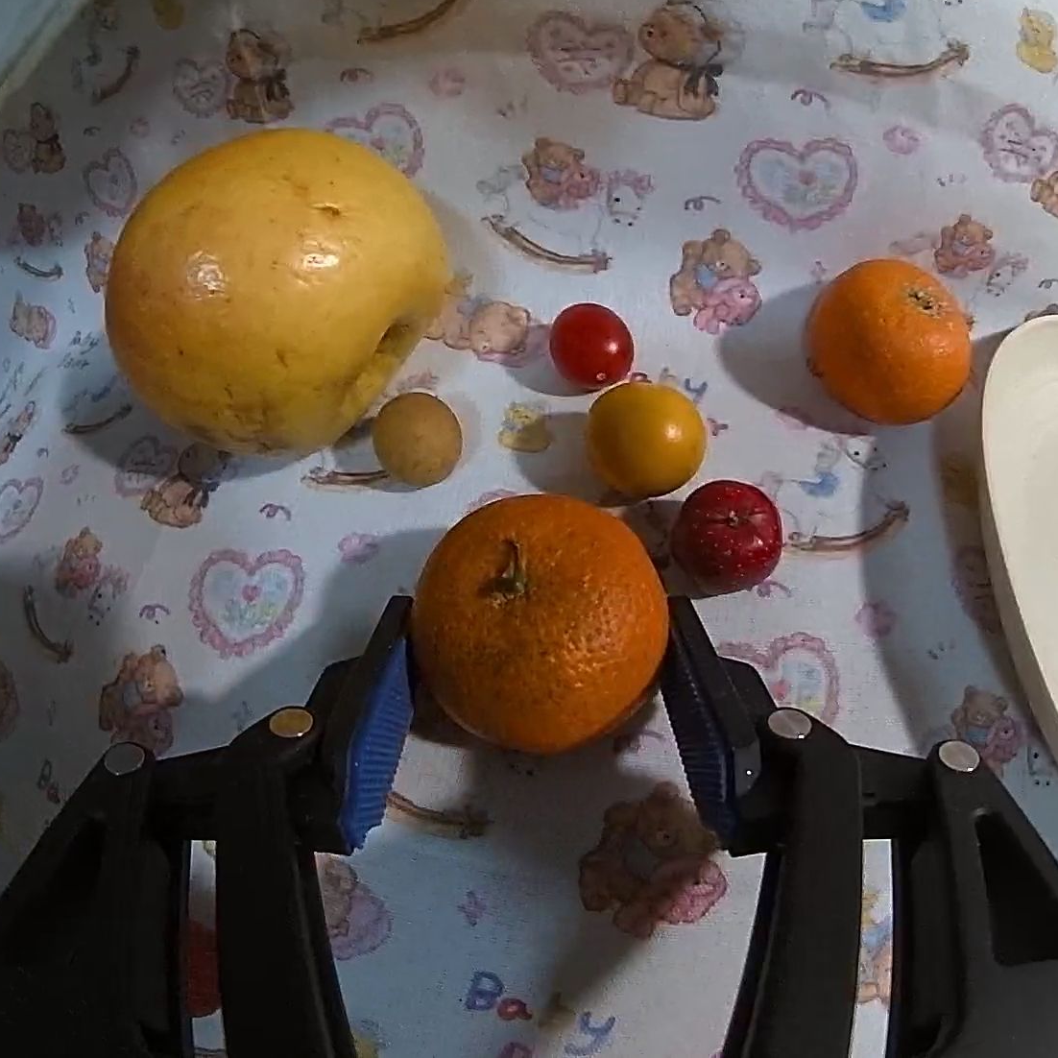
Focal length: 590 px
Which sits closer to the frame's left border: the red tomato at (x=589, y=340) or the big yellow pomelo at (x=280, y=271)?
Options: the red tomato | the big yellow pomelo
the big yellow pomelo
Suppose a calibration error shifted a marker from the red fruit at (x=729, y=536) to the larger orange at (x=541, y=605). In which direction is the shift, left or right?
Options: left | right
left
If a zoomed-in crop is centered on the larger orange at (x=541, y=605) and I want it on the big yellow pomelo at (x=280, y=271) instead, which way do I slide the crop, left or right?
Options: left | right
left
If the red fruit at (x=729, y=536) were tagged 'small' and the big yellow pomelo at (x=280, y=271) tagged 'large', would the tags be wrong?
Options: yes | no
no
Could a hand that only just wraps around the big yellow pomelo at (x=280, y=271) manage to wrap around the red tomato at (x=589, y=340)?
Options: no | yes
yes
